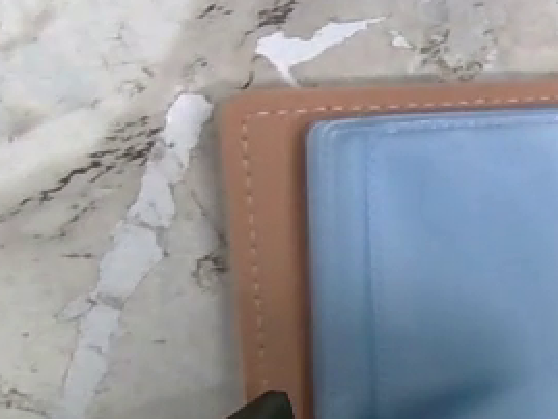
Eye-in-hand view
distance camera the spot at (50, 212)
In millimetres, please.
Approximately 151 millimeters.

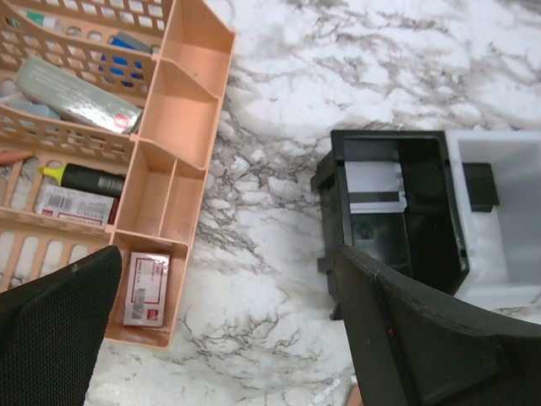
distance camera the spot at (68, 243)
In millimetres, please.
Approximately 351 millimeters.

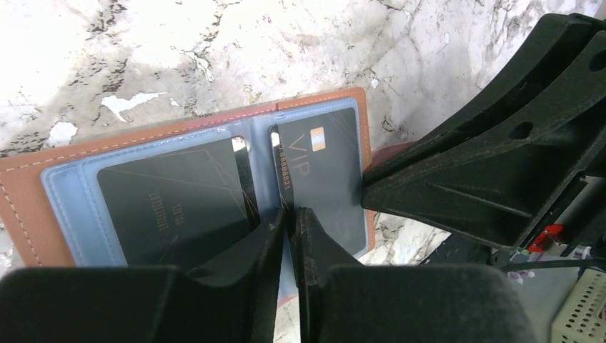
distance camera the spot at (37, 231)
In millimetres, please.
Approximately 97 millimeters.

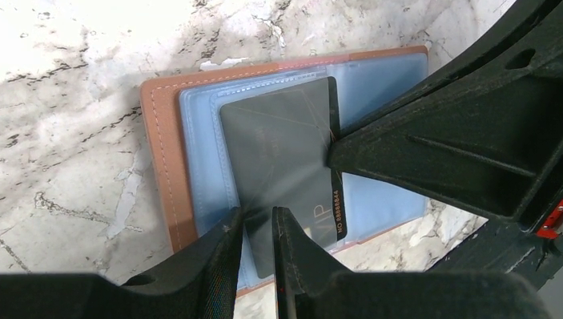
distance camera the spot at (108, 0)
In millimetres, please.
Approximately 117 millimeters.

